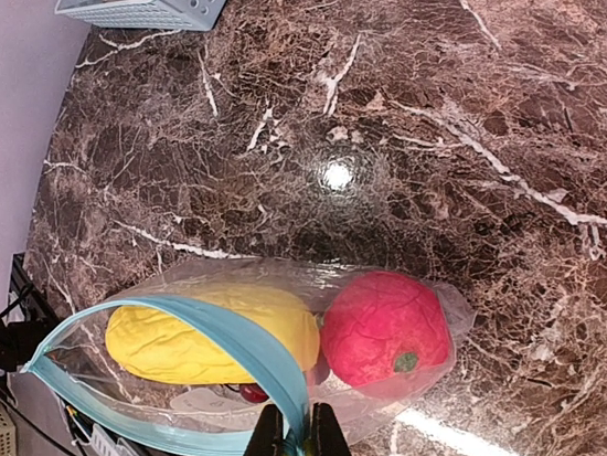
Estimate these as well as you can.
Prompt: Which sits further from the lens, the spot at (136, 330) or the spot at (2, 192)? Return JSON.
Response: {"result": "spot at (2, 192)"}

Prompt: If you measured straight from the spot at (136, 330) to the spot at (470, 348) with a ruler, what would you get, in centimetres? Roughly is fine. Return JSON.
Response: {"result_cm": 19}

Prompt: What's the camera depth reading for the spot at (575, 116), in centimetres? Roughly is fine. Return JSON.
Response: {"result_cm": 19}

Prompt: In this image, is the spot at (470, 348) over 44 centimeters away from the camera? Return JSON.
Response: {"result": false}

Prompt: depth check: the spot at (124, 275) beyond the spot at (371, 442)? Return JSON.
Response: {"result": true}

